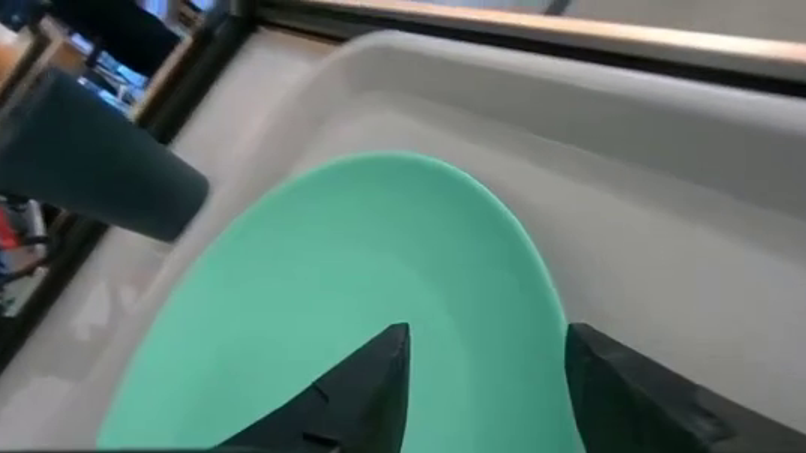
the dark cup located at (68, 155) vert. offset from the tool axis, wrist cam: up 20 mm
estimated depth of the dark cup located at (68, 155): 271 mm
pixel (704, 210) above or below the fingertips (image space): above
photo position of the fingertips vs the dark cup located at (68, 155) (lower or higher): lower
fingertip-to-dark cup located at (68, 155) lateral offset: left 226 mm
